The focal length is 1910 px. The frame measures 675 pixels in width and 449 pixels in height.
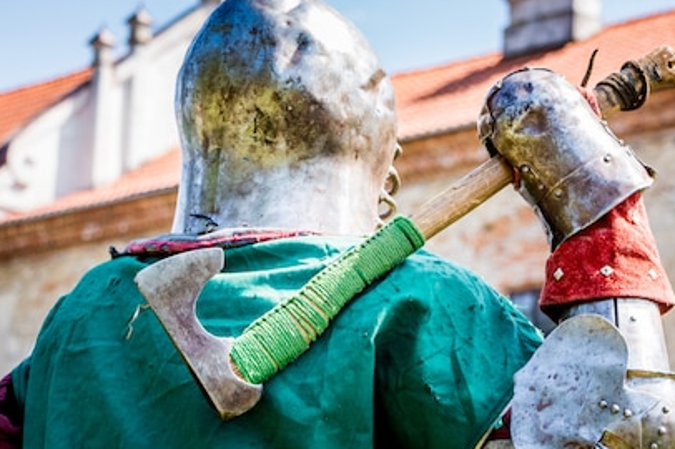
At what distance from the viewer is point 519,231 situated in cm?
1542

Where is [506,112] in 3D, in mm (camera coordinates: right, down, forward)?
(259, -173, 2934)

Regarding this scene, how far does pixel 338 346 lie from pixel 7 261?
16.8m

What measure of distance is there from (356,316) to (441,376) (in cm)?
16

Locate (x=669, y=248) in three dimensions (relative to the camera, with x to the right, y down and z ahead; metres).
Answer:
(2.55, 0.19, 14.63)

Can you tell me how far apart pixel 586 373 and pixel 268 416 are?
455 millimetres

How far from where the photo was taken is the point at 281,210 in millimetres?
3014

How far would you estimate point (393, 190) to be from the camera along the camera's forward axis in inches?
129

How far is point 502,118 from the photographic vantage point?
293cm

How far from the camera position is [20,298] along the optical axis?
19030 millimetres

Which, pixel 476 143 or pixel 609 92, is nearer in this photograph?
pixel 609 92

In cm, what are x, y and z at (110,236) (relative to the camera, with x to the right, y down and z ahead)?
(-220, 12, 1859)

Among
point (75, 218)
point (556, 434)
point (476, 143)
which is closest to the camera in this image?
point (556, 434)

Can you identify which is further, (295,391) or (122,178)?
(122,178)

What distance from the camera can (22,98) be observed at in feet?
74.7

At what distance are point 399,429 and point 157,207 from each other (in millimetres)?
15256

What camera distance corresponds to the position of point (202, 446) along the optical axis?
2.74 metres

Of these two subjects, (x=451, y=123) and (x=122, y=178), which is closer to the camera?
(x=451, y=123)

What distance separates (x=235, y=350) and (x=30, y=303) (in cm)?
1650

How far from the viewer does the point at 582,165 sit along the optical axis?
286 cm

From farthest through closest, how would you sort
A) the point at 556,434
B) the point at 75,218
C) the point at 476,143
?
the point at 75,218, the point at 476,143, the point at 556,434

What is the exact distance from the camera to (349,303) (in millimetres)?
2792

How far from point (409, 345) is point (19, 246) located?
54.8 ft
